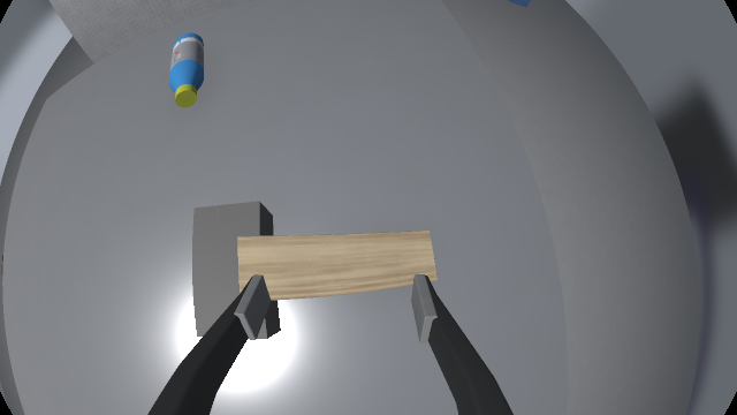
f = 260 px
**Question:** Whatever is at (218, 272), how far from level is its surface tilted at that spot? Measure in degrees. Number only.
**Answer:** 0

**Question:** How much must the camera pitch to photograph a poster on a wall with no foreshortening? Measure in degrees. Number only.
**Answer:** 72

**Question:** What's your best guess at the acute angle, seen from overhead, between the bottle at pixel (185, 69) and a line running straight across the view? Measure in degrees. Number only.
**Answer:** 66

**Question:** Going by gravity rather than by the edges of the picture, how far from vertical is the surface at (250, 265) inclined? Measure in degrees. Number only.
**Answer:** 74

